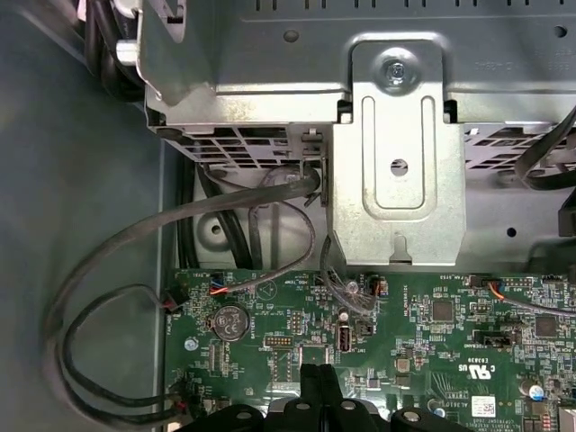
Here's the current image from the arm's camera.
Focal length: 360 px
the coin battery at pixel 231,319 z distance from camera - 20.4 centimetres
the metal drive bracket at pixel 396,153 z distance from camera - 13.0 centimetres
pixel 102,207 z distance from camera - 15.2 centimetres
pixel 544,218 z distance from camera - 21.8 centimetres
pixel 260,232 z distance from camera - 22.9 centimetres
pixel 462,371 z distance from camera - 20.1 centimetres
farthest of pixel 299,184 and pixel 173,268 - pixel 173,268
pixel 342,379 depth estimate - 20.4 centimetres
